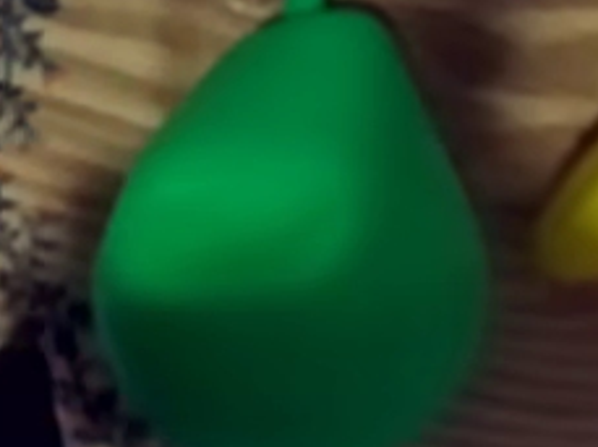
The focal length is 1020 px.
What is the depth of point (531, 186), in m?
0.193
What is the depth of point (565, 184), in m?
0.182
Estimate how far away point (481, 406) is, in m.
0.194
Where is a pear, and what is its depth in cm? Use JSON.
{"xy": [291, 270], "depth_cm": 13.8}
